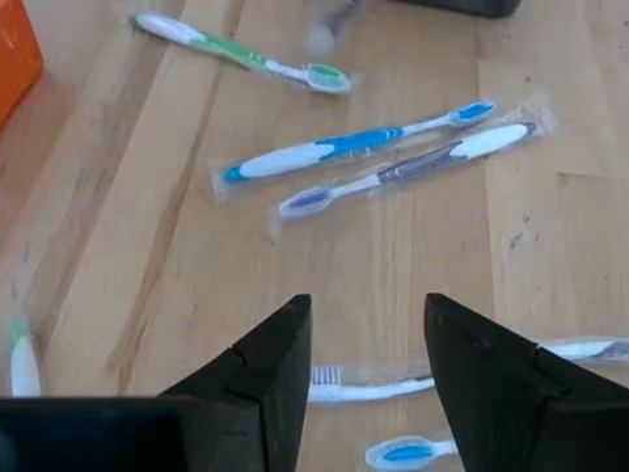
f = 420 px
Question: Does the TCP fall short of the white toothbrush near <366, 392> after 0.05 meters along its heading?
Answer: Yes

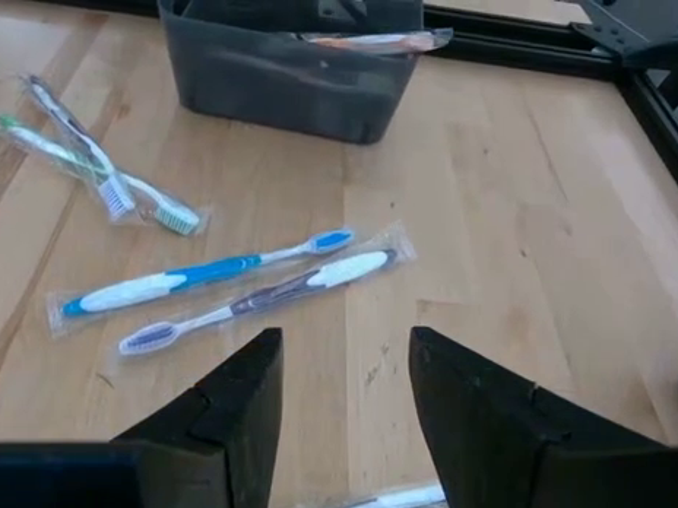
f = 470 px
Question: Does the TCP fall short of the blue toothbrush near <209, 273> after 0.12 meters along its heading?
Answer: Yes

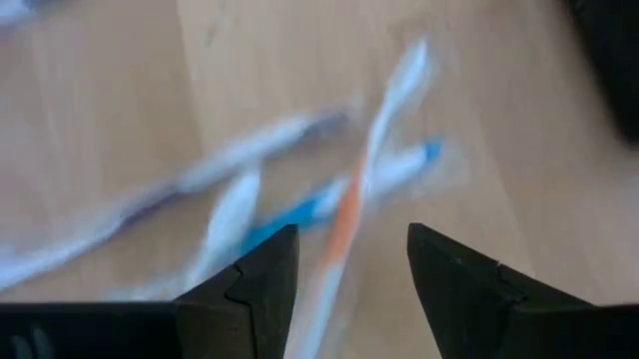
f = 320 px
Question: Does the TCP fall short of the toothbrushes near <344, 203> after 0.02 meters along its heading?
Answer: Yes

